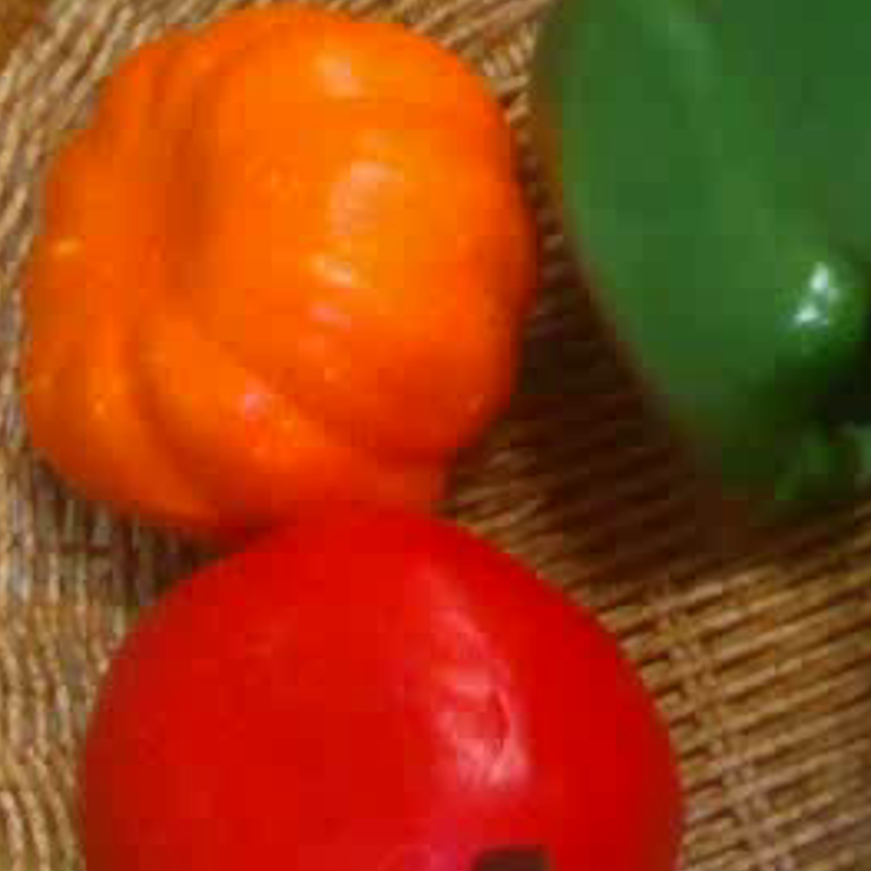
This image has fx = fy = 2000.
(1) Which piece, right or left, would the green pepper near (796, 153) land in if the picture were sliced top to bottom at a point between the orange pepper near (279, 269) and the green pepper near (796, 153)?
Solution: right
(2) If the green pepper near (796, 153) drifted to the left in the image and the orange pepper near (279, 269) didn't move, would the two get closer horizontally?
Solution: yes
